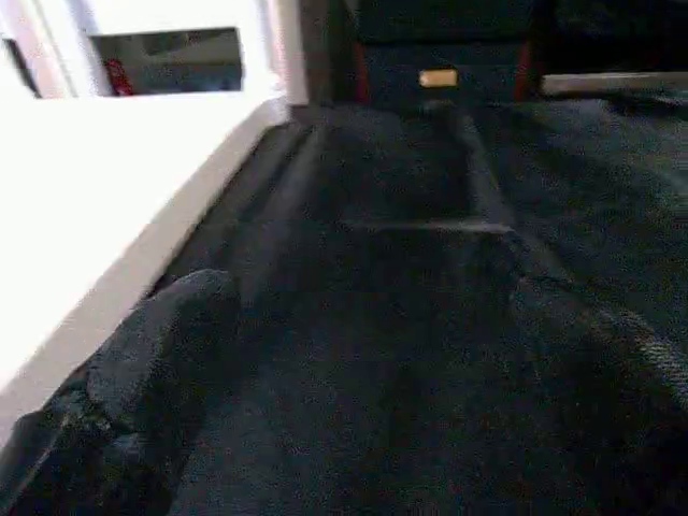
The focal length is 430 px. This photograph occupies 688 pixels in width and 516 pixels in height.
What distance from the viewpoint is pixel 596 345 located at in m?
0.073

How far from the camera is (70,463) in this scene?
5.6 centimetres

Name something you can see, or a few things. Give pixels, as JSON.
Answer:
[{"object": "small yellowish tag", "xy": [438, 77]}]
